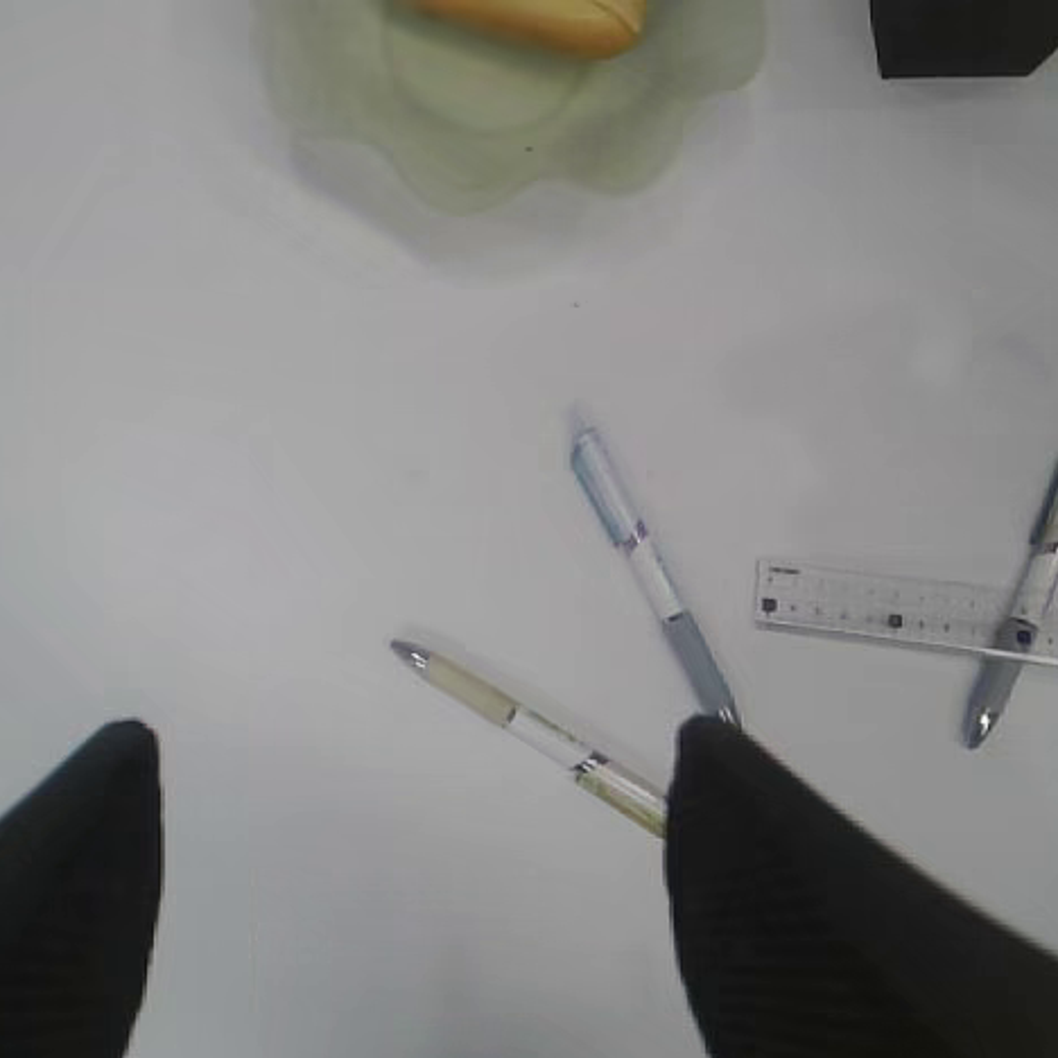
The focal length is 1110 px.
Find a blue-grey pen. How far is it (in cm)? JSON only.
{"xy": [591, 462], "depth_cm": 46.3}
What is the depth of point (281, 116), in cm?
48.9
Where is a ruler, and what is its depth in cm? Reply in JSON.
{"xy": [943, 616], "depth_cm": 46.5}
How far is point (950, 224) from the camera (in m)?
0.493
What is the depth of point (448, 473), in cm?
46.7
